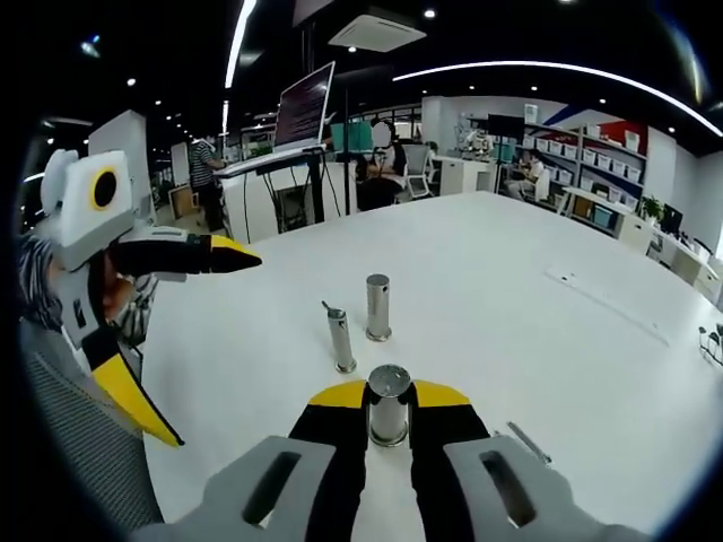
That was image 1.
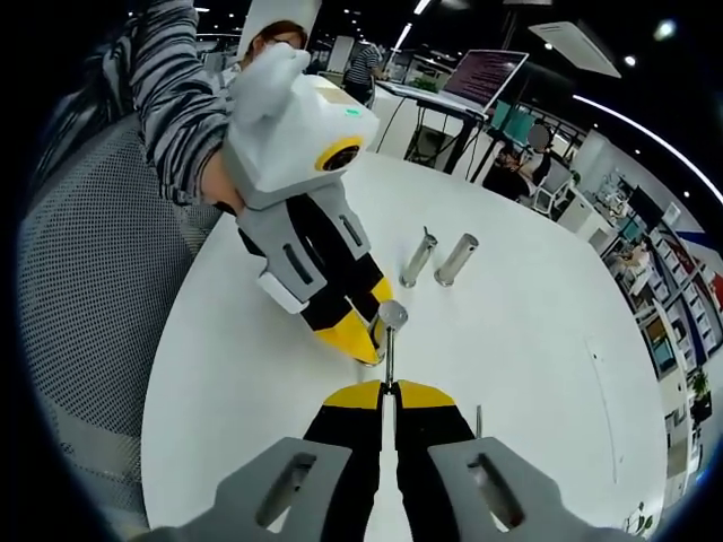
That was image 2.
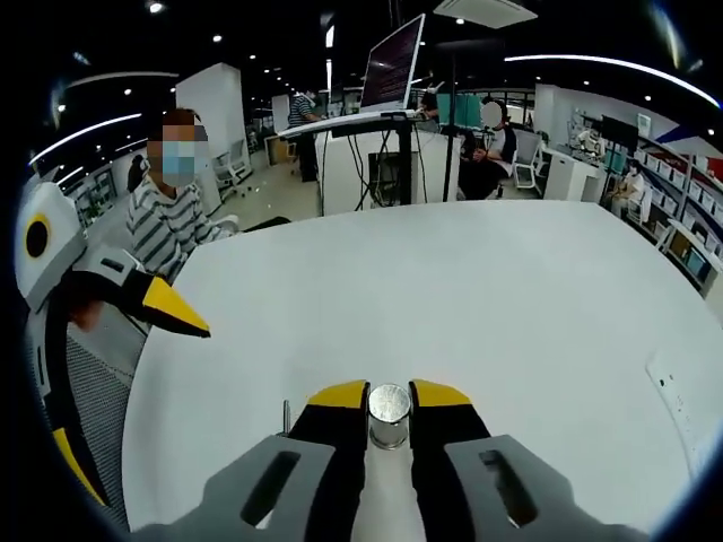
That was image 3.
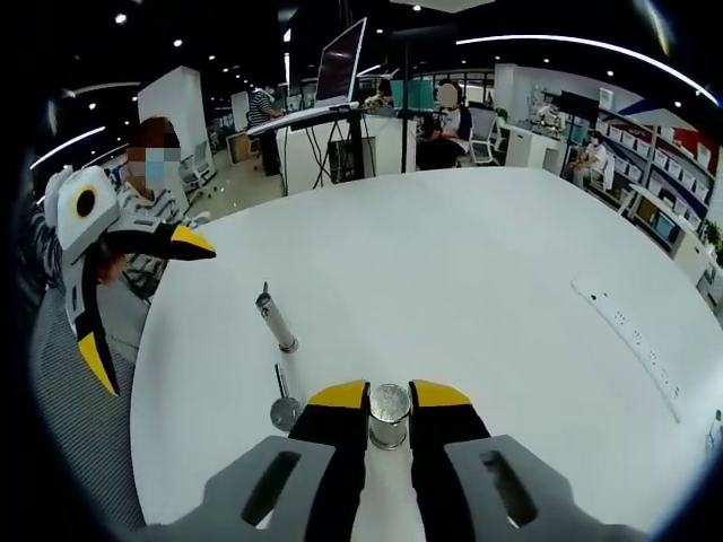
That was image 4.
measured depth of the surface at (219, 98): 10 ft
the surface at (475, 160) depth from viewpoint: 7 ft
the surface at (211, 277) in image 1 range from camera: 1 ft
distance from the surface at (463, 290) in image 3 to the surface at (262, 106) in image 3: 17 ft
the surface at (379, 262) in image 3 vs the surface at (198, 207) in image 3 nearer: the surface at (379, 262) in image 3
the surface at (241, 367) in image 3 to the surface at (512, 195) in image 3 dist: 9 ft
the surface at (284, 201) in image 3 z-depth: 9 ft
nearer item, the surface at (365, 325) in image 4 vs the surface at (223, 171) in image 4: the surface at (365, 325) in image 4
